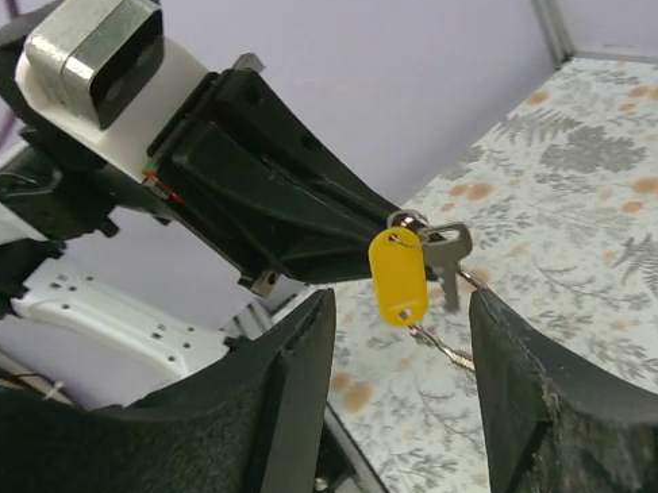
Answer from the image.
Q: Is the yellow tag narrow enough to fit in a gripper that opens to 0.0092m?
A: nope
Q: In camera terms, the target is the yellow tag @ column 396, row 261: what left/right, up/down and forward/back move should the metal key @ column 438, row 251 make to get there? [m]
A: left by 0.017m; down by 0.003m; back by 0.018m
